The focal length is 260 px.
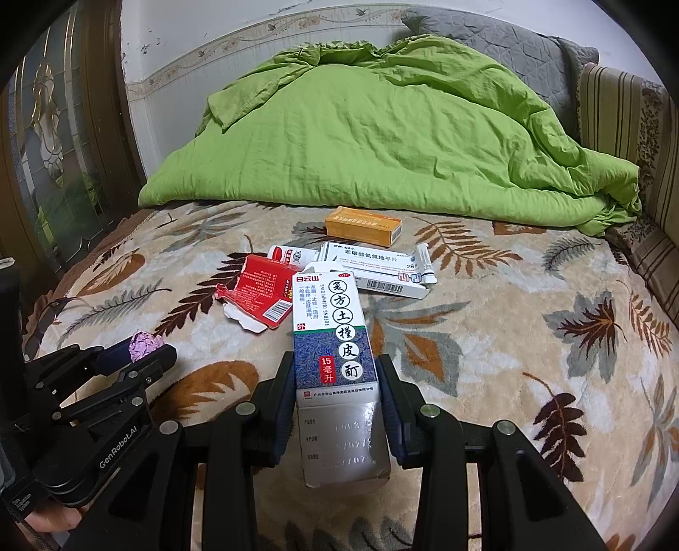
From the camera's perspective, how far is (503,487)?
0.139ft

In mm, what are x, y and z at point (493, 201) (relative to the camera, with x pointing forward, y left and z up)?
(364, -269, 155)

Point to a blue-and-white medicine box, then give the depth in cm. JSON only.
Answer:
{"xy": [333, 352], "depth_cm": 11.2}

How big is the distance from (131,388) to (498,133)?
67.9 centimetres

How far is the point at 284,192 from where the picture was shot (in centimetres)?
45.2

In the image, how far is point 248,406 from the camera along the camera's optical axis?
7.9cm

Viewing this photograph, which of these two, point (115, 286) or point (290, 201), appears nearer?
point (115, 286)

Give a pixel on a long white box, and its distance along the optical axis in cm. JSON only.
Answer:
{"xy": [376, 267], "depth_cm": 26.4}

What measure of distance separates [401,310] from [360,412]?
0.539 feet

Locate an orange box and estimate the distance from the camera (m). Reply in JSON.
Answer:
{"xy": [363, 226], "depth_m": 0.338}

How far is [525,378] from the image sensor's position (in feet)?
0.547

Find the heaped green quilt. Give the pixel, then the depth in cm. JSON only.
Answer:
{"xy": [382, 140], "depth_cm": 43.9}

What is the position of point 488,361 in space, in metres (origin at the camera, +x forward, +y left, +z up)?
(0.187, -0.130, -0.057)

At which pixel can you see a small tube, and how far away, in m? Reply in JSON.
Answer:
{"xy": [425, 265], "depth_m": 0.256}

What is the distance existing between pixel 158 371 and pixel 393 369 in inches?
5.76

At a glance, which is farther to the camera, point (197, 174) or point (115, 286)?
point (197, 174)

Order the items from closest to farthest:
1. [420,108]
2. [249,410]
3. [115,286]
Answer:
[249,410] < [115,286] < [420,108]

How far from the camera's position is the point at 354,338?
0.383ft

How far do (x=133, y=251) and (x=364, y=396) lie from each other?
501 millimetres

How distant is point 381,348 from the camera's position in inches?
8.41

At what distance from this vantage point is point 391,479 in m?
0.128

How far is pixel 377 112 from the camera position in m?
0.441
